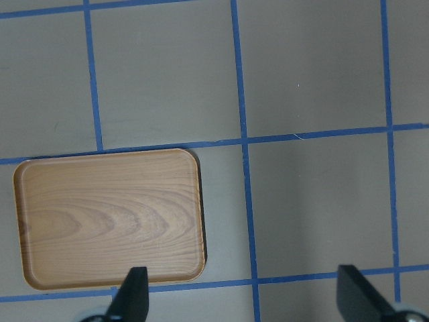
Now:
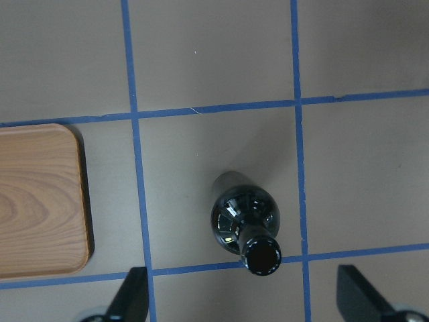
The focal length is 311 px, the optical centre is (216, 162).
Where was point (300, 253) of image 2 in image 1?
[392, 265]
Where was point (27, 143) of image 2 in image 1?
[152, 165]
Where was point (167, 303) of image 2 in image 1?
[270, 309]
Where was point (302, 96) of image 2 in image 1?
[394, 123]
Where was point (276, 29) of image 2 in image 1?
[370, 65]
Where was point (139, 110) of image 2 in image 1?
[248, 136]
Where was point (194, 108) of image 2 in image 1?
[296, 134]
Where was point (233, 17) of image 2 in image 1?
[332, 55]
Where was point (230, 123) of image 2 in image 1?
[329, 148]
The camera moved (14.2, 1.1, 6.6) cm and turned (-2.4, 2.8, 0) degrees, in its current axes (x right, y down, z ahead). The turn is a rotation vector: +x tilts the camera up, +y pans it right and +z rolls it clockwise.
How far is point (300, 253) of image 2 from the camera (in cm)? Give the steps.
Match in image 1: (392, 265)
Lens distortion: small
Without the rotation = (392, 265) rotated by (2.4, -2.8, 0) degrees = (370, 248)
Disparity in x = 370 - 300 = 70 px
Pixels from centre = 370 - 216 = 154 px
Depth = (focal length × move right - pixels from centre × move ahead) / disparity = (311 × 14.2 - 154 × 6.6) / 70 = (4416.2 - 1016.4) / 70 = 3399.8 / 70 = 48.6 cm
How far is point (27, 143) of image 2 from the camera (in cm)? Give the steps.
Match in image 1: (152, 165)
Lens distortion: small
Without the rotation = (152, 165) rotated by (2.4, -2.8, 0) degrees = (136, 152)
Disparity in x = 136 - 27 = 109 px
Pixels from centre = 136 - 216 = -80 px
Depth = (focal length × move right - pixels from centre × move ahead) / disparity = (311 × 14.2 - (-80) × 6.6) / 109 = (4416.2 - (-528)) / 109 = 4944.2 / 109 = 45.4 cm
